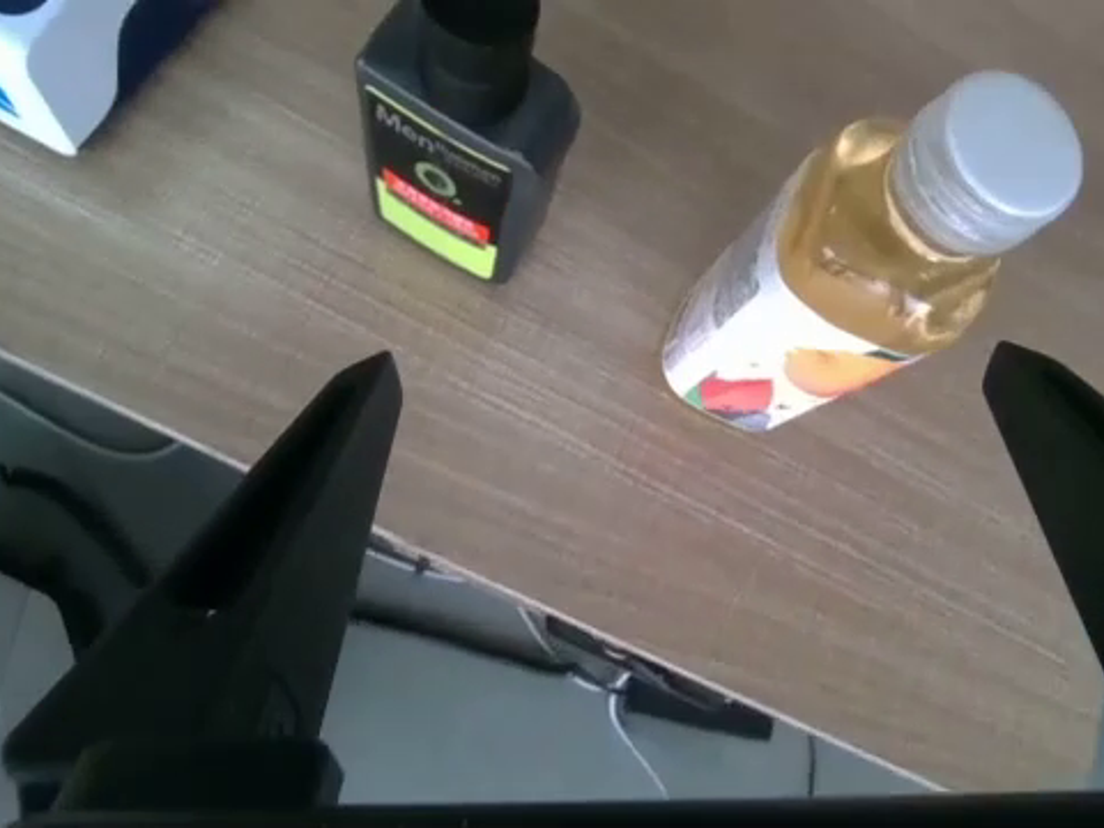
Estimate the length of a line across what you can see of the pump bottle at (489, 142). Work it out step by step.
True span ≈ 7.0 cm
Edge pixels: (364, 142), (571, 142)
Span in pixels = 571 − 364 = 207 px
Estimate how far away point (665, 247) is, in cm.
34.0
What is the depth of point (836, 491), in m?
0.338
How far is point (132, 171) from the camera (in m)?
0.287
